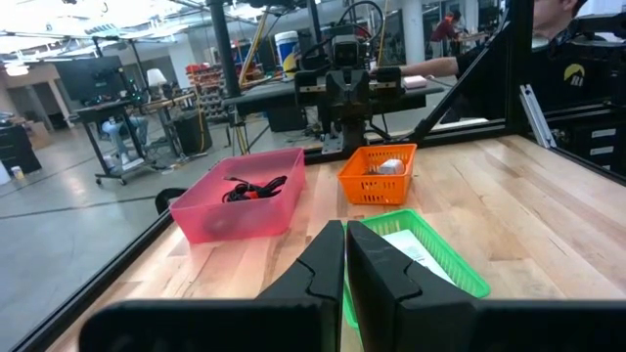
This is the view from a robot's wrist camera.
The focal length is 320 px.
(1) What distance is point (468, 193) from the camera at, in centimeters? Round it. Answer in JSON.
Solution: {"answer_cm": 40}
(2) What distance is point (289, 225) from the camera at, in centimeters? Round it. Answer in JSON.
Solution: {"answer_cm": 42}
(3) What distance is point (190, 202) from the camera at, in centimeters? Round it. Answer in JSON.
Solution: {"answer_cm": 48}
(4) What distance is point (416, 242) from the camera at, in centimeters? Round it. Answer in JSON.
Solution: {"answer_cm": 33}
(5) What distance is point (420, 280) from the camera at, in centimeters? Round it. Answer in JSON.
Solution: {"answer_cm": 6}
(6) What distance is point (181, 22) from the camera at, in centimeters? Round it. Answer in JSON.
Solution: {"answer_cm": 344}
